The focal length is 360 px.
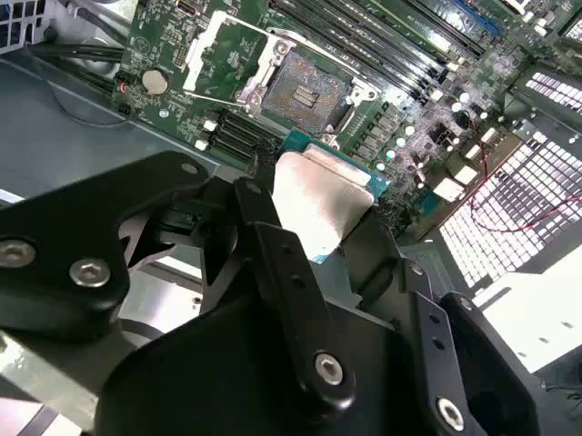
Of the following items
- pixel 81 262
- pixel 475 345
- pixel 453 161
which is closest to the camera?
pixel 81 262

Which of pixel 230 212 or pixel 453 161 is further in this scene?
pixel 453 161

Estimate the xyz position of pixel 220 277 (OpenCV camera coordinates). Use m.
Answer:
(-0.019, 0.017, 0.098)

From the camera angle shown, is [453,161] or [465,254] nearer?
[465,254]

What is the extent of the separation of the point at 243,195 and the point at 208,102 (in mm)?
229

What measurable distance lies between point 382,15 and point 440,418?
0.275 m

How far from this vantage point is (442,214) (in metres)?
0.334

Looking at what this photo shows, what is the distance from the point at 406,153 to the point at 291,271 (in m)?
0.282

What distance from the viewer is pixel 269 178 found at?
12.3 centimetres

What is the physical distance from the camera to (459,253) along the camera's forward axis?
297mm

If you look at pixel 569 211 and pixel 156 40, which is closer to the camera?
pixel 569 211

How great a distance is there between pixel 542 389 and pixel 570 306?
0.501 m

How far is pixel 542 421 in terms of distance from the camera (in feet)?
0.254

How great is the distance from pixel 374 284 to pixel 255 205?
0.179 ft

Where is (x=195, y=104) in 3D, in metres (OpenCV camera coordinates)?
(-0.081, -0.095, 0.308)

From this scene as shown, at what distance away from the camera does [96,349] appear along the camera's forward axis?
0.061 metres

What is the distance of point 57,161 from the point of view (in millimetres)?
237

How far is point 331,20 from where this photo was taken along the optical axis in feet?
0.875

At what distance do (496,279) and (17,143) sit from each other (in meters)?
0.335

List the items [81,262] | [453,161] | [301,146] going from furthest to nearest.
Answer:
1. [453,161]
2. [301,146]
3. [81,262]

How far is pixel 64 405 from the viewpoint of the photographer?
58mm

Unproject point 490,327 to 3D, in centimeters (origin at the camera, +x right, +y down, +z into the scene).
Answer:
(5.8, 3.2, 10.3)

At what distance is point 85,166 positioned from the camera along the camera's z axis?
0.807ft
